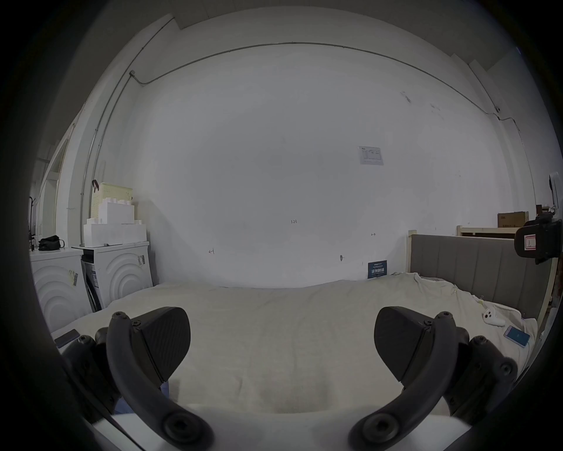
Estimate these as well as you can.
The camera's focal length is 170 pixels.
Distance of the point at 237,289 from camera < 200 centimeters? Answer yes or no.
Yes.

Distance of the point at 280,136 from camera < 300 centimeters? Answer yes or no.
Yes.

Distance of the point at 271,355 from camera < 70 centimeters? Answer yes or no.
Yes.

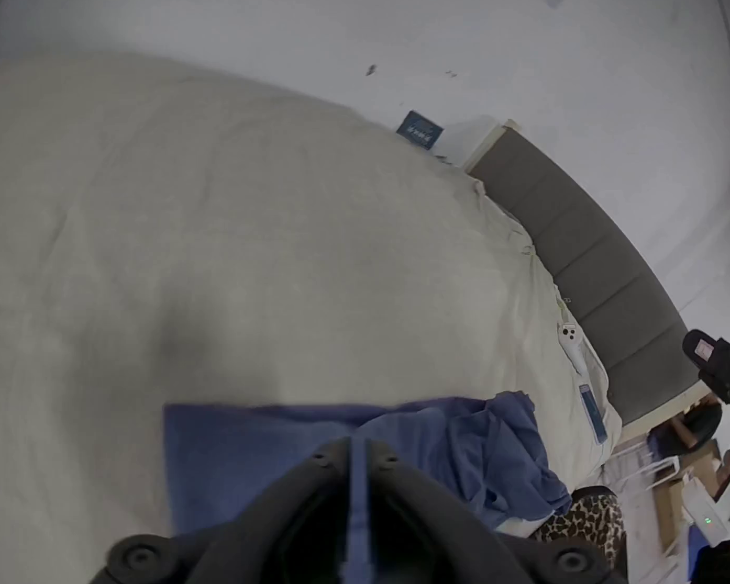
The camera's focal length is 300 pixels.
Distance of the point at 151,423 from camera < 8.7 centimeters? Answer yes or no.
No.

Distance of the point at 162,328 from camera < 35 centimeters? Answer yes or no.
Yes.

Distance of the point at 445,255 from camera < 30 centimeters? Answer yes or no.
No.

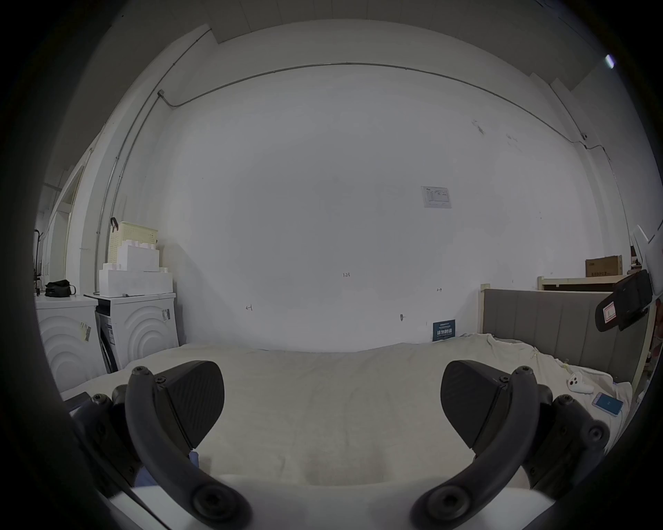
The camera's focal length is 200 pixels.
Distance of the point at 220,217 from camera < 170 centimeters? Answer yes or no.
Yes.

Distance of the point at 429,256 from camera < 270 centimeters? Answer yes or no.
Yes.

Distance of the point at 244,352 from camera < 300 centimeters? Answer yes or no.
Yes.

